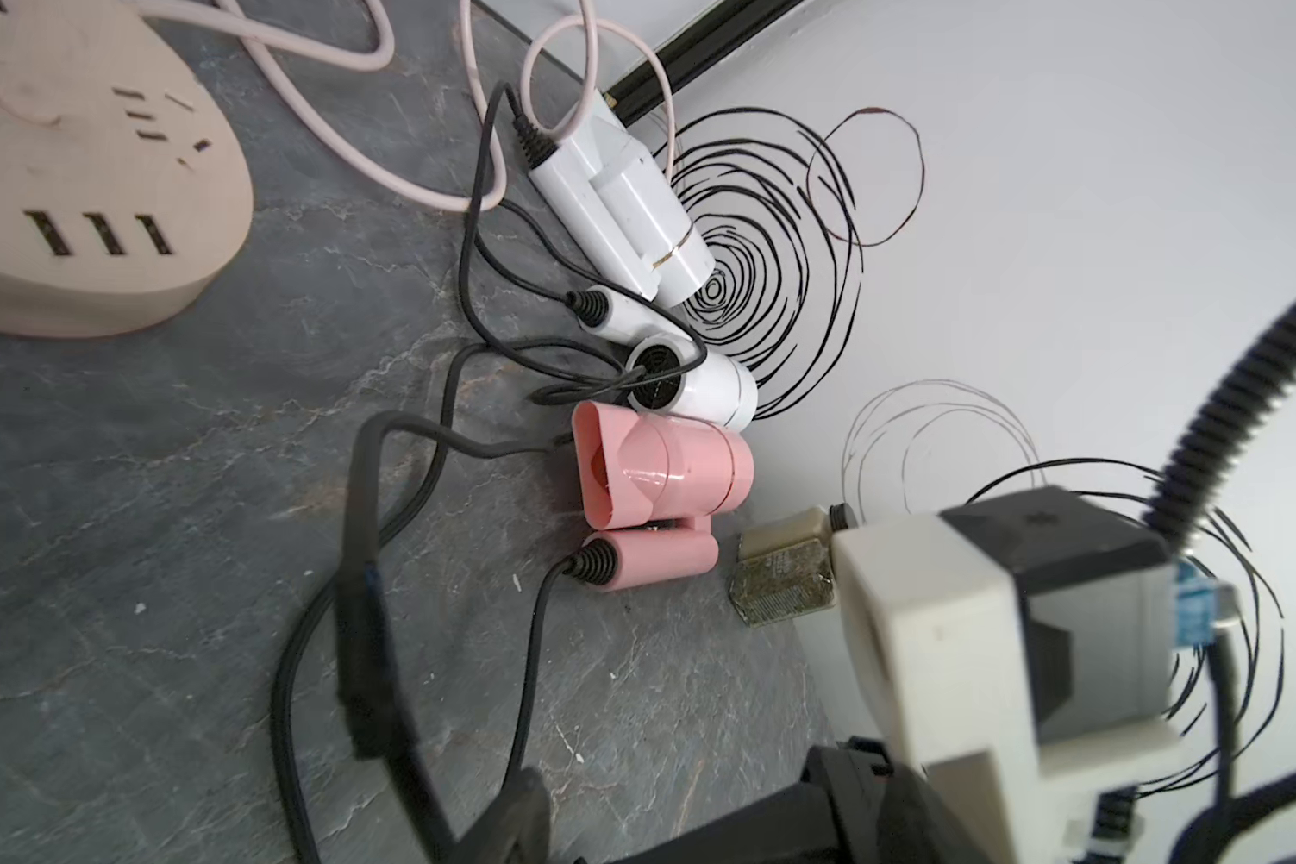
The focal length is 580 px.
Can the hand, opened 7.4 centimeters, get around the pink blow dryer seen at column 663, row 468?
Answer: no
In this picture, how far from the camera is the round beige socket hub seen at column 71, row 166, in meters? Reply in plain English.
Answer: The distance from the camera to the round beige socket hub seen at column 71, row 166 is 0.162 meters.
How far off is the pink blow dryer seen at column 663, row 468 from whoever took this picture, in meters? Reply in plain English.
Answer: Looking through the camera, the pink blow dryer seen at column 663, row 468 is about 0.349 meters away.
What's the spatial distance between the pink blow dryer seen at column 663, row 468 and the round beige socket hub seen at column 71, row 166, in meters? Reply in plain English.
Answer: The direct distance between the pink blow dryer seen at column 663, row 468 and the round beige socket hub seen at column 71, row 166 works out to 0.253 meters.
